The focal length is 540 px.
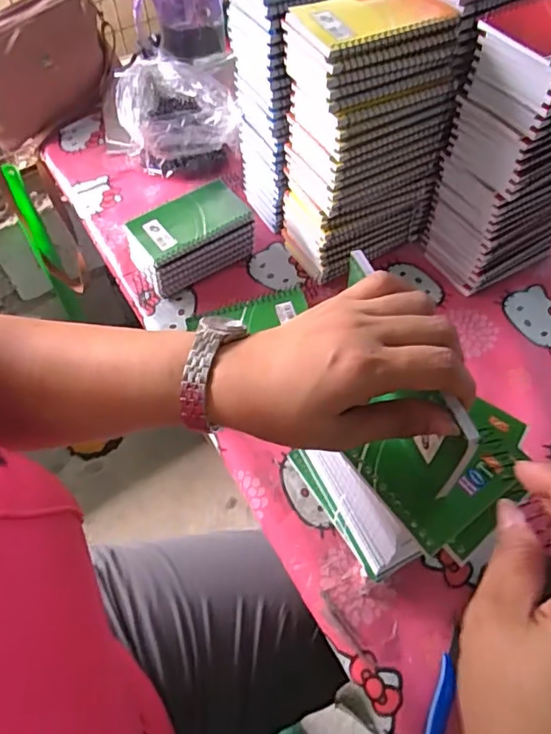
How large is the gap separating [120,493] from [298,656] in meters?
0.856

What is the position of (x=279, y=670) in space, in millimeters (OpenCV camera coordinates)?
(4, 249, 480)

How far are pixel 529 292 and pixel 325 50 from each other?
1.201ft

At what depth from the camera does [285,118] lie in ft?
1.781

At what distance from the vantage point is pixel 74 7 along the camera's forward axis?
2.492 feet

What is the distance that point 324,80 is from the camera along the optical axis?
0.437 metres

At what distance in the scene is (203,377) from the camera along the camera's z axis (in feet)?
0.951

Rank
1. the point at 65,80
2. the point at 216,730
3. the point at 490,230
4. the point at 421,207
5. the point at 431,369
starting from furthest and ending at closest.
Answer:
the point at 65,80
the point at 421,207
the point at 490,230
the point at 216,730
the point at 431,369

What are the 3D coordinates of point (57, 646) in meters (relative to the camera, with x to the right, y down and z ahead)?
(-0.091, 0.115, 0.241)

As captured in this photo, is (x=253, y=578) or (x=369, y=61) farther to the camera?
(x=253, y=578)

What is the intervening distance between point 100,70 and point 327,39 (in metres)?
0.544

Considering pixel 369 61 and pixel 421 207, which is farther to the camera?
pixel 421 207

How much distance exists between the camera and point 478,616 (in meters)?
0.221

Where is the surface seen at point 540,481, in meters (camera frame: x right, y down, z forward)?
(0.110, 0.046, 0.231)

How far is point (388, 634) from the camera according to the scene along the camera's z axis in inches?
17.81

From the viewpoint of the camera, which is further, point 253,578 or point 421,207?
point 421,207

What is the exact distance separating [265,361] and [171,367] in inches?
2.20

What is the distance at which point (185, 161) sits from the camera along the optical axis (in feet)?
2.377

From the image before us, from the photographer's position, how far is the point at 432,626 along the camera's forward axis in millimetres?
458

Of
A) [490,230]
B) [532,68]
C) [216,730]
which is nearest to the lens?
[532,68]

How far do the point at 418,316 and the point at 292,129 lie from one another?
352 millimetres

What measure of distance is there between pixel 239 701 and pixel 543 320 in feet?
1.567

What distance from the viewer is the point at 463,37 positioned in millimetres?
463
